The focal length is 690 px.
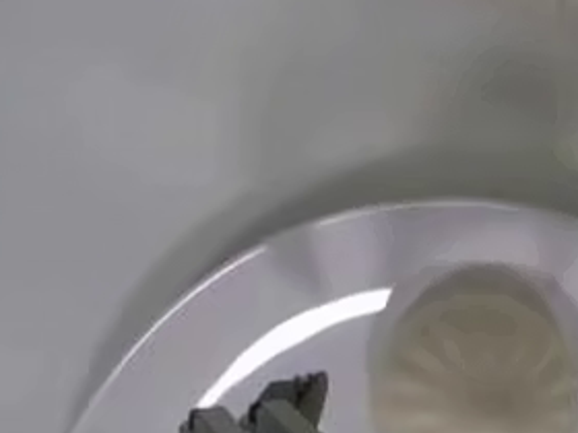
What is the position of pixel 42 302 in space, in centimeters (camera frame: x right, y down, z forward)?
(-9.9, 3.6, 30.6)

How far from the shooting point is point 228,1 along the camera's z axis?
0.303 metres

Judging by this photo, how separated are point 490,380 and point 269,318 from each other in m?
0.089

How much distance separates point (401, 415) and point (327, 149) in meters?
0.114

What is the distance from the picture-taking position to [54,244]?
0.307 meters

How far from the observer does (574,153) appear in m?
0.271

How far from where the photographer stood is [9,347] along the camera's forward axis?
307 millimetres

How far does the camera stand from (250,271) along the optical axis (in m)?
0.265

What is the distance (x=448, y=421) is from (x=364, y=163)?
0.370ft

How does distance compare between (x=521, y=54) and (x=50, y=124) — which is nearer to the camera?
(x=521, y=54)

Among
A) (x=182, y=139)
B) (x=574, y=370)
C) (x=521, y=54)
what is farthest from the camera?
(x=182, y=139)

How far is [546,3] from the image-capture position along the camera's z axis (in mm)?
278

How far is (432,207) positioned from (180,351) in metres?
0.110

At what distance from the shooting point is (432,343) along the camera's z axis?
0.780 feet

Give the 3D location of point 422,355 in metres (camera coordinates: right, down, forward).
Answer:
(0.047, 0.049, 0.236)

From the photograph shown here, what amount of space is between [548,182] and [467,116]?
4.4 centimetres

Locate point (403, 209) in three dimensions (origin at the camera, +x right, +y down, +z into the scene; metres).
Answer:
(0.043, -0.003, 0.256)

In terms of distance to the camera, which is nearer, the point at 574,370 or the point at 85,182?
the point at 574,370

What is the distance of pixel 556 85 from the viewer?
10.80 inches

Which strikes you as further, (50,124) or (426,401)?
(50,124)

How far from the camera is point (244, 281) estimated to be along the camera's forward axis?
26.6cm

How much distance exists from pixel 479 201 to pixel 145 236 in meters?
0.139

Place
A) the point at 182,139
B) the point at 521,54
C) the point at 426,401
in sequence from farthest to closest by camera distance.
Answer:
the point at 182,139 > the point at 521,54 > the point at 426,401
